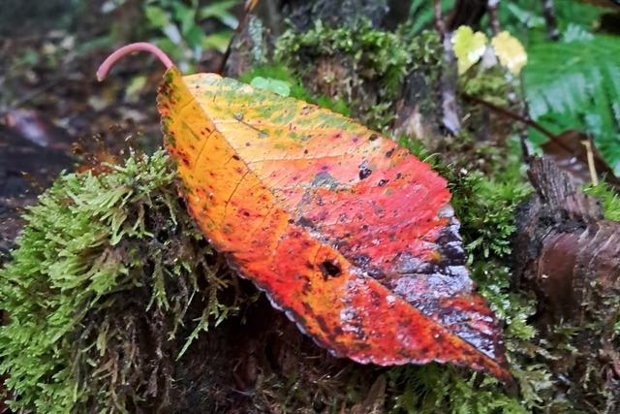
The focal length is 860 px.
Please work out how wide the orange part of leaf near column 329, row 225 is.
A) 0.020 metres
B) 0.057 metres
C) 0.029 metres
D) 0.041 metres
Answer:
D
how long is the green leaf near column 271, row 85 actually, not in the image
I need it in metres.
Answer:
0.010 metres
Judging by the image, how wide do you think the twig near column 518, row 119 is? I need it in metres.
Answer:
0.002 metres
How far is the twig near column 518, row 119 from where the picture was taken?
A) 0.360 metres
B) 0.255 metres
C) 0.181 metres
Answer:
B
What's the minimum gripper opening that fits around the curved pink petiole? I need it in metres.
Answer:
0.002 metres
